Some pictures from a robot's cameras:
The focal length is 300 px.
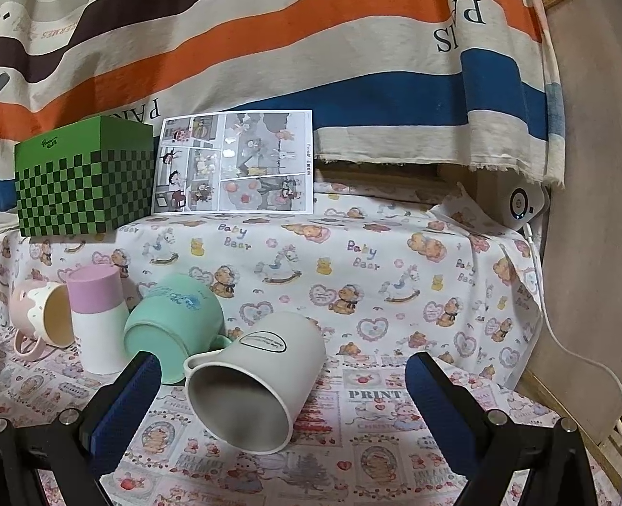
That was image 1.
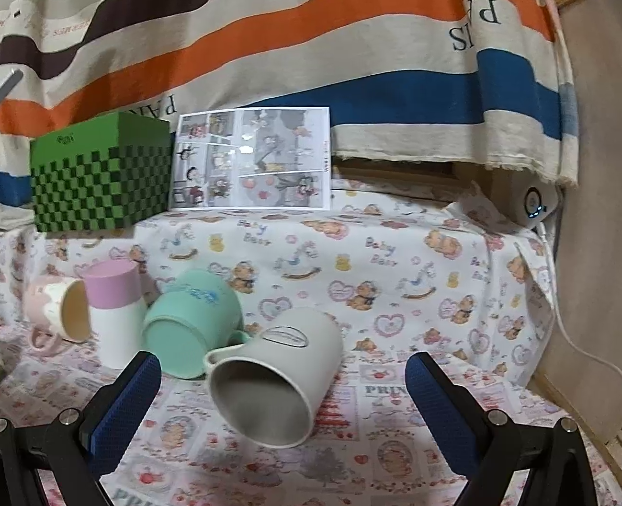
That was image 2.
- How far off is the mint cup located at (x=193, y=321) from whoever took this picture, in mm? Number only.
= 235
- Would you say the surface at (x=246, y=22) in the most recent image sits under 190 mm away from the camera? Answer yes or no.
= No.
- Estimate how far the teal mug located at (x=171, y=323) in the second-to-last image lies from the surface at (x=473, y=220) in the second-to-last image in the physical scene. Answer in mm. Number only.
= 402
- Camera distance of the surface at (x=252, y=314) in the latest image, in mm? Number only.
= 319
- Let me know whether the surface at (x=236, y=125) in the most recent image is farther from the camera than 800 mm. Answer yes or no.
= No.
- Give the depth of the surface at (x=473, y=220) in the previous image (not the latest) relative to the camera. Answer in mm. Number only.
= 379
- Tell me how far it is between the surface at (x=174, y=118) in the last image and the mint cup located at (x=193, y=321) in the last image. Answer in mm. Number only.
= 331
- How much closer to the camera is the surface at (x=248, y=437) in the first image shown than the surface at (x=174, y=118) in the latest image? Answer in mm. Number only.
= 193
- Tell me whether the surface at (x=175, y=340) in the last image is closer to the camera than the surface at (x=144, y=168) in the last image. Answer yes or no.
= Yes.
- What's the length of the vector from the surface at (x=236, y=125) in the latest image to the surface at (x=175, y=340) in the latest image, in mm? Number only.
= 304
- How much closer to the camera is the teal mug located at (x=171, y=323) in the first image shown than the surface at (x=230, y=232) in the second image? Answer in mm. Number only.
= 68
